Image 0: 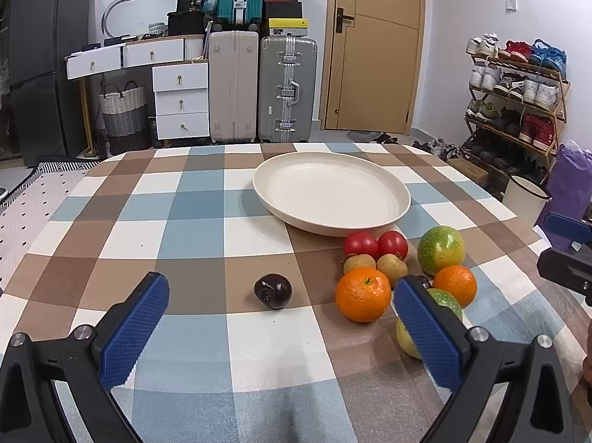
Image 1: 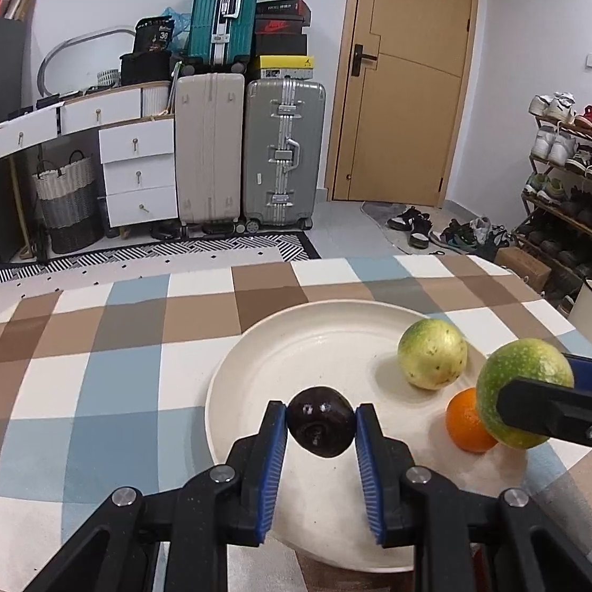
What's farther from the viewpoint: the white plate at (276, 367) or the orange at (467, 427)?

the white plate

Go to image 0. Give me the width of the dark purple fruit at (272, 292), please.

3.3cm

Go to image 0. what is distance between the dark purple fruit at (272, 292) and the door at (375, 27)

269.4cm

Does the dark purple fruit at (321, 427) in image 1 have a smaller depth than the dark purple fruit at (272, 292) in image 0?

yes

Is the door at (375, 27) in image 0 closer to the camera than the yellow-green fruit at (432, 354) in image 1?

no

